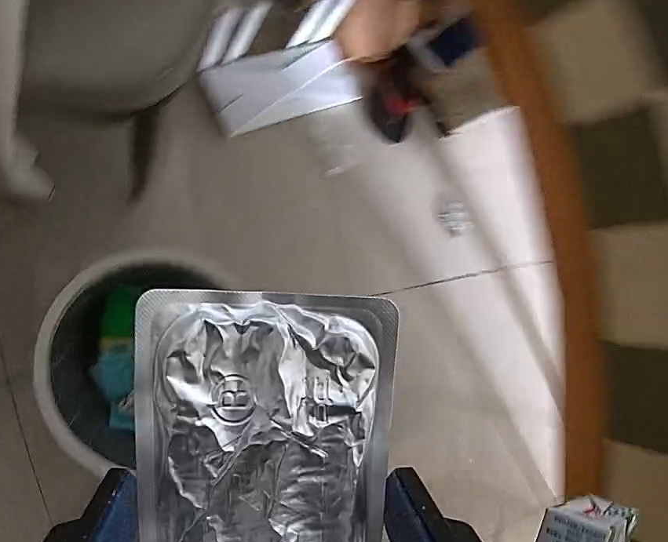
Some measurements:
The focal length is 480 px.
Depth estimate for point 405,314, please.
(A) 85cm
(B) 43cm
A
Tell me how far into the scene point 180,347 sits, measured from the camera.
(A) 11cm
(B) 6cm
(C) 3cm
A
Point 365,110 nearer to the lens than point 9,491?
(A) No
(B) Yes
A
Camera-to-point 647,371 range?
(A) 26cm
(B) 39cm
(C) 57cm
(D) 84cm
A
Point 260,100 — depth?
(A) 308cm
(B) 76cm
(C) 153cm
B
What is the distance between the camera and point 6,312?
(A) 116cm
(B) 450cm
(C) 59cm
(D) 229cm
C
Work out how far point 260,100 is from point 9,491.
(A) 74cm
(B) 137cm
A
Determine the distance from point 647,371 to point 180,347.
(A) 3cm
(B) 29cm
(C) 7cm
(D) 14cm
B
